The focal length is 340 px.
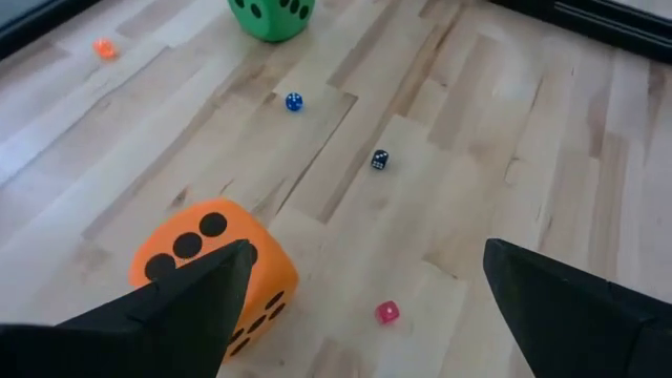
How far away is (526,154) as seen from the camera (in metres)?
0.36

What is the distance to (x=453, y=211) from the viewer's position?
1.052 feet

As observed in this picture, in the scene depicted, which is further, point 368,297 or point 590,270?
point 590,270

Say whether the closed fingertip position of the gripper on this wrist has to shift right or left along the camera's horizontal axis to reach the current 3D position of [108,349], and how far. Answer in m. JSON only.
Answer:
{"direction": "left", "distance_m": 0.044}

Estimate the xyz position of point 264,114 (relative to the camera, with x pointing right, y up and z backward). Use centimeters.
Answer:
(-7.9, 8.2, -36.0)

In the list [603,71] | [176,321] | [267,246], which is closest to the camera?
[176,321]

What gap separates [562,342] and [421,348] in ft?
0.66

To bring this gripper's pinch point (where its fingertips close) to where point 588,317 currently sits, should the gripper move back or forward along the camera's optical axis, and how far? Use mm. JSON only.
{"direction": "back", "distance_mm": 41}

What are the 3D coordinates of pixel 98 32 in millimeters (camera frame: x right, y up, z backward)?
(-289, 192, -404)

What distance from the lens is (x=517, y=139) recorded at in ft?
1.22

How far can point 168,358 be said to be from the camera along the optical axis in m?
0.06

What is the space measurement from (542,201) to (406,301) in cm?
17.6

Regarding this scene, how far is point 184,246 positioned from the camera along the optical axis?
0.663ft

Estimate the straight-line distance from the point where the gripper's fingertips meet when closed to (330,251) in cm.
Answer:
18.5

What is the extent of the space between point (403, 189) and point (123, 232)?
0.25 meters

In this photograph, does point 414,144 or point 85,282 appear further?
point 414,144

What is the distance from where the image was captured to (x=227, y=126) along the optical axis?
34.9 centimetres

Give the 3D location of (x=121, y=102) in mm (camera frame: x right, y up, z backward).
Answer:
(-229, 94, -354)

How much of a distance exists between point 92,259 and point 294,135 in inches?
8.07

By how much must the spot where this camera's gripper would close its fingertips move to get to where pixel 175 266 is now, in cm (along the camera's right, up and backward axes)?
(-10.5, -2.4, -8.6)

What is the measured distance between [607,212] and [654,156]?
0.11 meters

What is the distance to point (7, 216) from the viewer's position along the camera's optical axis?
0.28m

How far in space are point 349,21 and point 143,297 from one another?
45.9cm

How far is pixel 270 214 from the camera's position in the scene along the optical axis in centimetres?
30.4

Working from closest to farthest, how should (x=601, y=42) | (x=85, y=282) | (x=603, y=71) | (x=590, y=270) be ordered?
(x=85, y=282), (x=590, y=270), (x=603, y=71), (x=601, y=42)

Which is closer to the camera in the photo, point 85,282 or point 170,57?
point 85,282

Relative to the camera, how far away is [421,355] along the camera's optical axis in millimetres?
256
